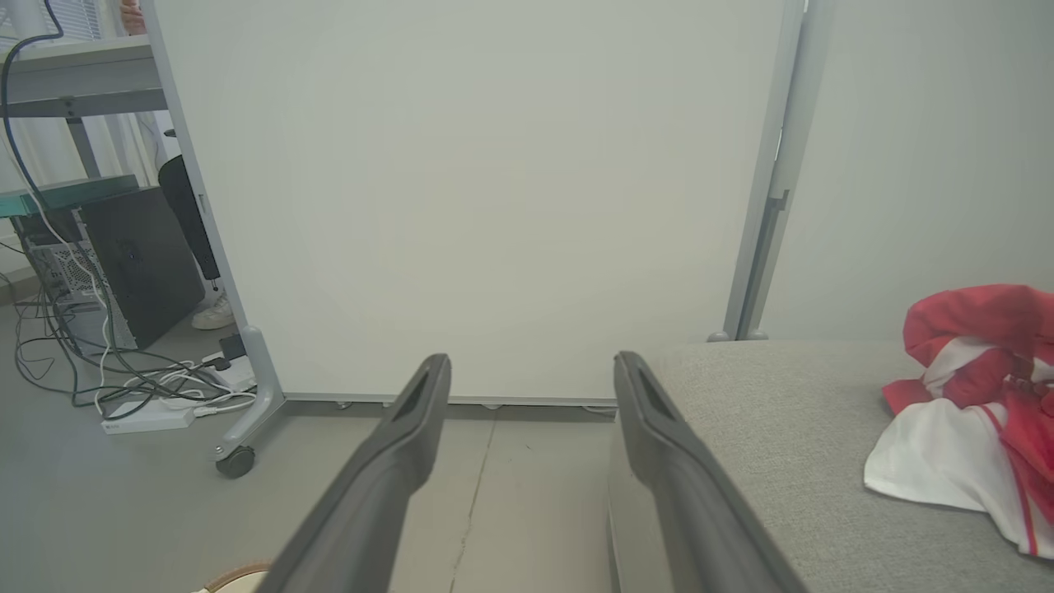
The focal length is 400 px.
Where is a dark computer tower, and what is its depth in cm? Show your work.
Pixel: (122, 227)
Edge pixels: (86, 204), (150, 344)
Span in pixels = √((150 − 86)² + (344 − 204)²) = 154 px
True span ≈ 46.7 cm
Depth = focal length × true span ÷ span in pixels = 400 × 46.7 ÷ 154 = 121.3 cm
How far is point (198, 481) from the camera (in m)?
0.783
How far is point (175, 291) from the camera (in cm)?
152.0
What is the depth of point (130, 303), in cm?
127.3
